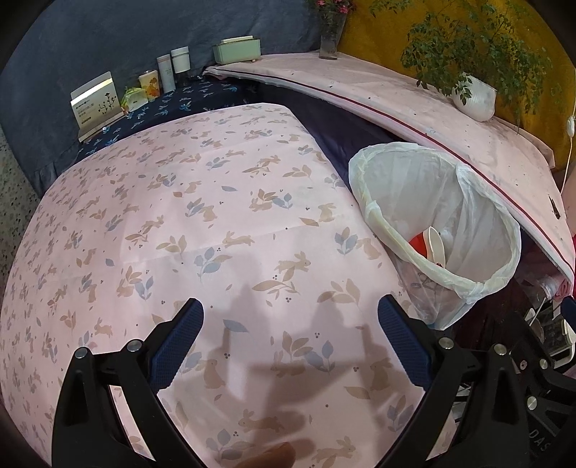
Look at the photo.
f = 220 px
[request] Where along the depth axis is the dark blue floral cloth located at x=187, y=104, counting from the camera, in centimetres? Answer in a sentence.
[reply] Looking through the camera, the dark blue floral cloth located at x=187, y=104 is about 58.6 centimetres away.
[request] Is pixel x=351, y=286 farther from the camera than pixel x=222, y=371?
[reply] yes
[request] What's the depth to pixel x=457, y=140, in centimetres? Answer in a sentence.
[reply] Seen from the camera, pixel x=457, y=140 lies at a depth of 29.0 centimetres.
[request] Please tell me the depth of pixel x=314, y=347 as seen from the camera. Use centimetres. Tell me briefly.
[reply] The depth of pixel x=314, y=347 is 14.5 centimetres.
